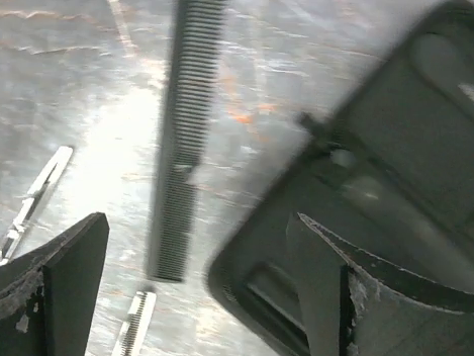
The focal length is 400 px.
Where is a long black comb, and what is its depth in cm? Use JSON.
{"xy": [200, 10], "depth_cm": 23.3}
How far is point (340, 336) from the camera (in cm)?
9.3
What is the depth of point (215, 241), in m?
0.26
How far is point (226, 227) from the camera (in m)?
0.25
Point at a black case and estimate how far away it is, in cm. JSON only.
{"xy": [413, 172], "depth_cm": 22.5}
